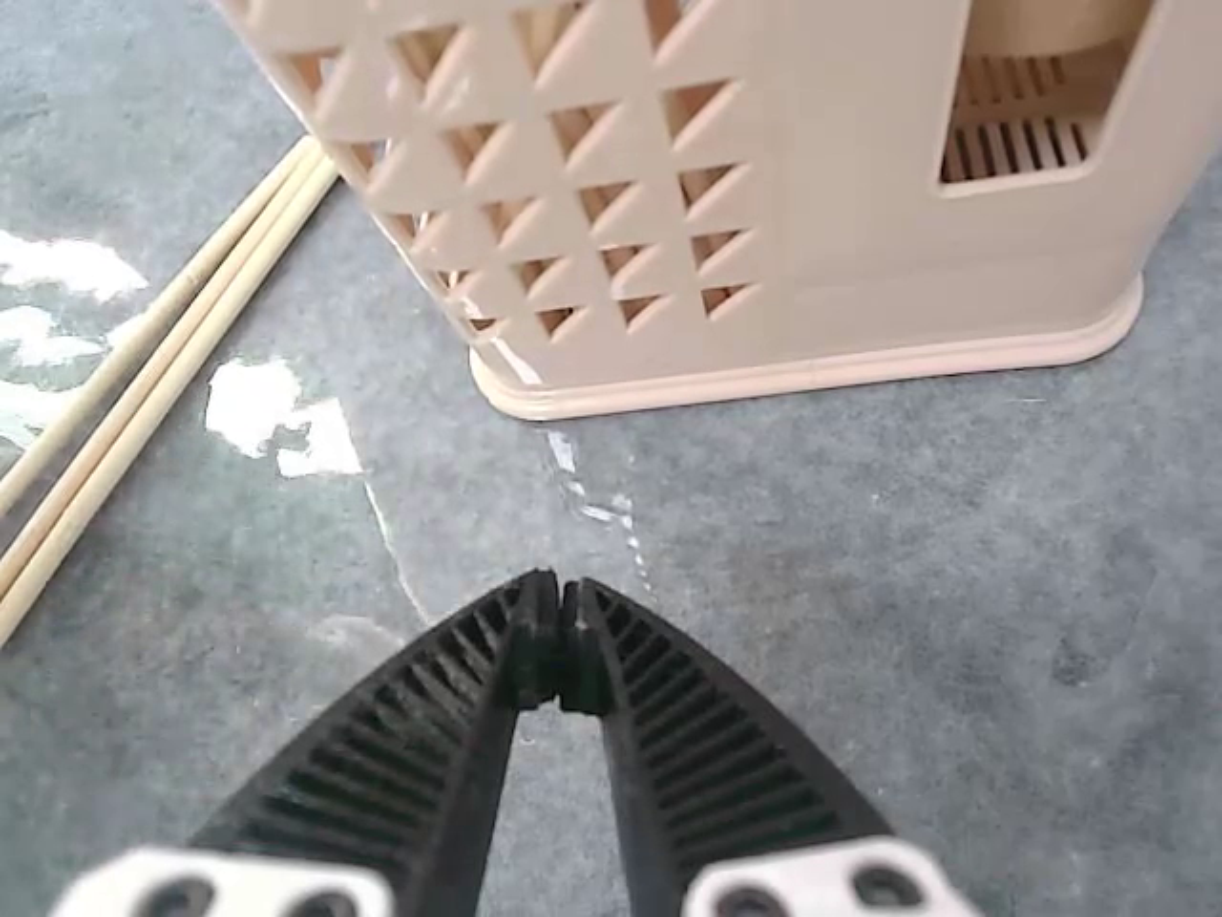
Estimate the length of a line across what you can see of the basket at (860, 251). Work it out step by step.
True size: about 13.0 cm
Opposite edges: (371, 210), (1175, 210)
Size in pixels = 1175 - 371 = 804 px
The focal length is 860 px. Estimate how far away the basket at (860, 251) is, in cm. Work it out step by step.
Depth = focal length * true size / size in pixels = 860 * 13.0 / 804 = 13.9 cm
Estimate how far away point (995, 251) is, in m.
0.148
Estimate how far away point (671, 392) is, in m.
0.189
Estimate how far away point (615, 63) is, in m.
0.110
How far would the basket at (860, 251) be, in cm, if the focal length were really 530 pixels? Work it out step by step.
Depth = focal length * true size / size in pixels = 530 * 13.0 / 804 = 8.6 cm
